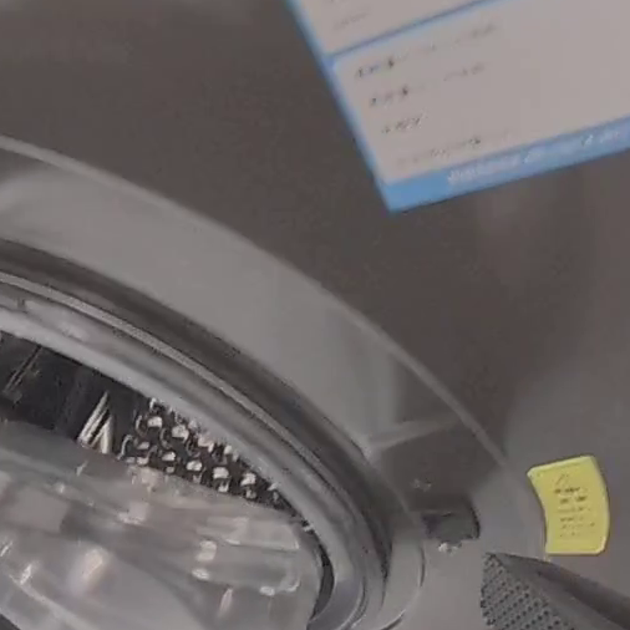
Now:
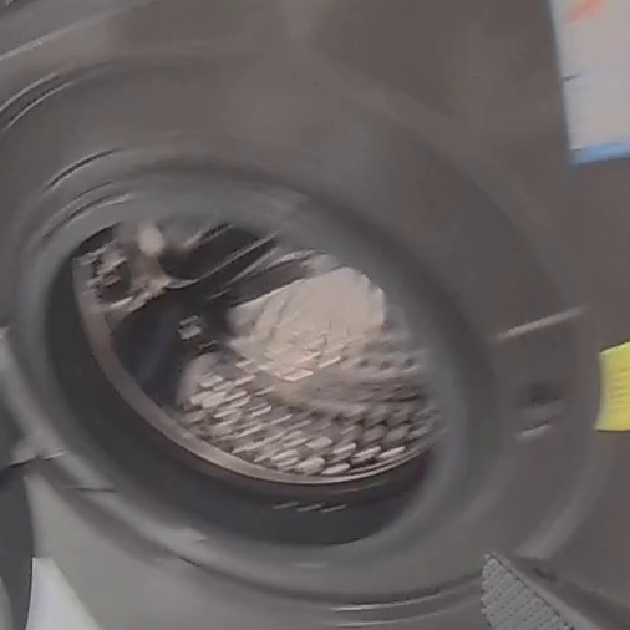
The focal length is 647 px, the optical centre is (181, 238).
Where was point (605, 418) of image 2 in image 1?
[555, 544]
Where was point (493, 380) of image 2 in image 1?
[374, 493]
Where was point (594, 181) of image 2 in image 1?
[440, 235]
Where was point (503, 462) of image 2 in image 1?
[422, 573]
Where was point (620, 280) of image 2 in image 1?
[528, 379]
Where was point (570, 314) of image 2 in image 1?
[461, 418]
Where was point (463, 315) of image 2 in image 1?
[301, 423]
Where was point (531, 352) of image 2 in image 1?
[426, 465]
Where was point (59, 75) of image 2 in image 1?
out of view
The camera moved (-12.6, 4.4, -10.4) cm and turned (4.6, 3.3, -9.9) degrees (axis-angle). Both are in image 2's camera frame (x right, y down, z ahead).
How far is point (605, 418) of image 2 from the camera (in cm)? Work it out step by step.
In image 1: (555, 544)
Lens distortion: too large to triangulate
Depth ~ 29.2 cm
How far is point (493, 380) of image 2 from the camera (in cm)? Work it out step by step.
In image 1: (374, 493)
Lens distortion: too large to triangulate
Depth ~ 31.7 cm
